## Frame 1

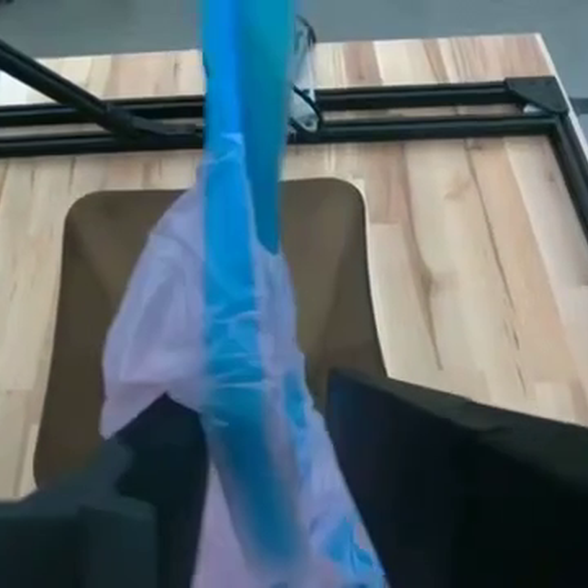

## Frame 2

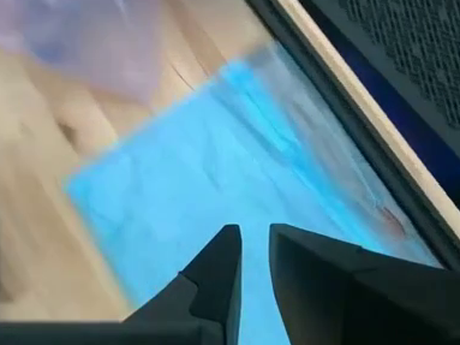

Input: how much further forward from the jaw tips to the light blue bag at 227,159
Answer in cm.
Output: 25.9
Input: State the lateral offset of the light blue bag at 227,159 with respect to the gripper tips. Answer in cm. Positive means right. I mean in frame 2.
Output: -0.1
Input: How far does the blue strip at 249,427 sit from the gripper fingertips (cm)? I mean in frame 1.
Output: 1.9
